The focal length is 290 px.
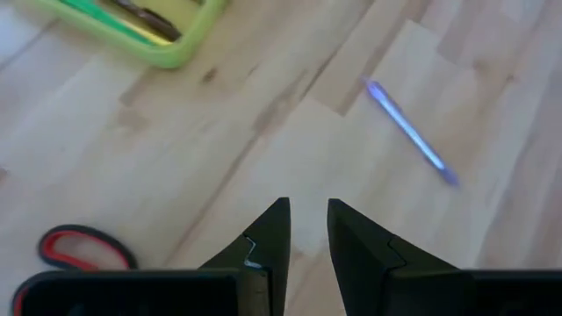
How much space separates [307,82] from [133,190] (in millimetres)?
185

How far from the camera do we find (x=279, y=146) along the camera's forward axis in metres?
0.261

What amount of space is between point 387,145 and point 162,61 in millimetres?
226

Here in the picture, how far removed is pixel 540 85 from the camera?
32.7cm

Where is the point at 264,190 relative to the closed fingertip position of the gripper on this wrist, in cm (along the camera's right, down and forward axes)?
(-2.6, 0.7, 14.0)

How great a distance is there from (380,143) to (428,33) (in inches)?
5.95

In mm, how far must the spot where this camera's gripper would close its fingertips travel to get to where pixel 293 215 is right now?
141

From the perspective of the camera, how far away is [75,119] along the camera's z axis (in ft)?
0.782

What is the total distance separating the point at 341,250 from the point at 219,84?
0.721 ft

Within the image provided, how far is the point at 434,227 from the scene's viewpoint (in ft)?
0.869

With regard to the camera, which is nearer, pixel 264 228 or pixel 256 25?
pixel 264 228

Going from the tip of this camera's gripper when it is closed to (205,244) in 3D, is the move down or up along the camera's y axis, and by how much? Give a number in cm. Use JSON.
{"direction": "down", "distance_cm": 4.9}

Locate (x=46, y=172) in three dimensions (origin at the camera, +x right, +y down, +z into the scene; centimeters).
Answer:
(-19.0, 0.9, 22.5)

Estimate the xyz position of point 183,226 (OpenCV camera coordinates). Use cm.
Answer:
(-8.2, 5.4, 23.1)

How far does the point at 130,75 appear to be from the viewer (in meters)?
0.255

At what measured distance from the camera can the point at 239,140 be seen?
0.841ft

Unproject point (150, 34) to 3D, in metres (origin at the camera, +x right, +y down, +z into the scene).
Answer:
(-0.120, -0.114, 0.256)

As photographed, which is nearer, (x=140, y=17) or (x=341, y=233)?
(x=341, y=233)

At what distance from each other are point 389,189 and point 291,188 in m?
0.093

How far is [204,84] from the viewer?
0.866 ft

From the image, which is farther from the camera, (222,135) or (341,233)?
(222,135)

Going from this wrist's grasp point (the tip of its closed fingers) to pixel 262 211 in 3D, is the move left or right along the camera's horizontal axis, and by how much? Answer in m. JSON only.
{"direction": "left", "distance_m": 0.028}

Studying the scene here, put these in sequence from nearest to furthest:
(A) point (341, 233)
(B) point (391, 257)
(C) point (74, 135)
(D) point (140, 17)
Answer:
(B) point (391, 257)
(A) point (341, 233)
(C) point (74, 135)
(D) point (140, 17)

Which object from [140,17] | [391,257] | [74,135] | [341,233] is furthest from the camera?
[140,17]

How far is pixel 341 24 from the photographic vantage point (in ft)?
0.999

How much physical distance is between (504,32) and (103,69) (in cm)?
44.2

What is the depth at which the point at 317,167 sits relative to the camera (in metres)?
0.262
